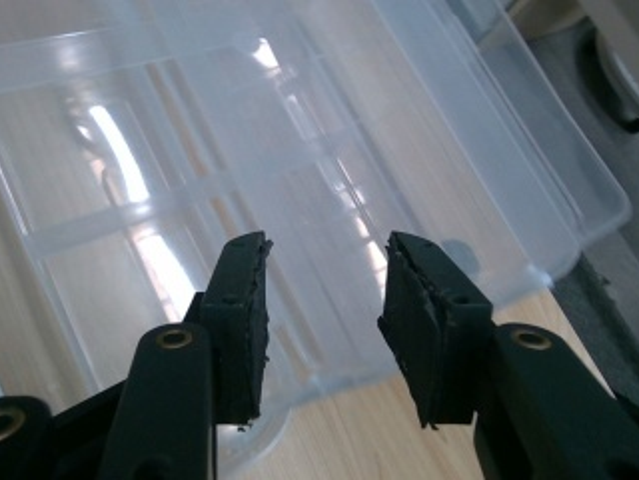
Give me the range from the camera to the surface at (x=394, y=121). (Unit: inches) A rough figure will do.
The depth is 17 inches.
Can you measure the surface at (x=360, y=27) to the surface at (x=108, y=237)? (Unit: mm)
Approximately 334 millimetres.
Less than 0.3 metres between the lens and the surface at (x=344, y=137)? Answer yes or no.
no
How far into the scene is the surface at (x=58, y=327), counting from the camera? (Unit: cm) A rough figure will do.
Roughly 27 centimetres from the viewpoint.
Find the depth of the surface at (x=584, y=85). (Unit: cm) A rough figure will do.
Looks like 148 centimetres.
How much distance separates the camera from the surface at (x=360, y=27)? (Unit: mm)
Estimated at 459 millimetres.
